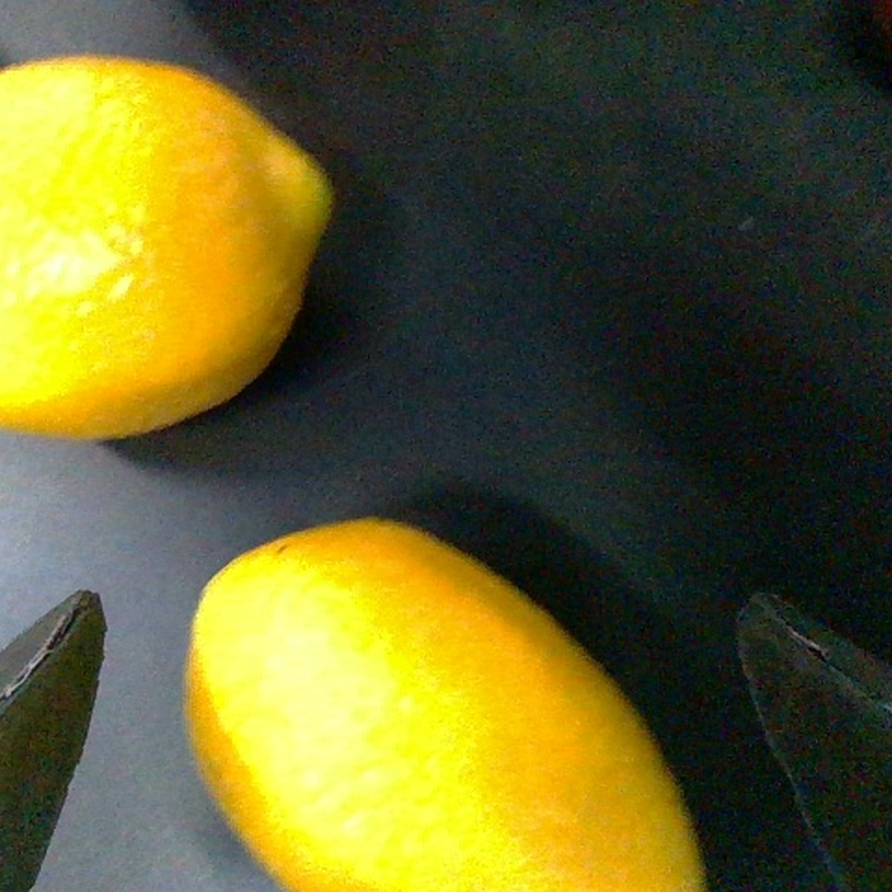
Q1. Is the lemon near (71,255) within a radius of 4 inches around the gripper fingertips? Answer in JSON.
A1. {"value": true}

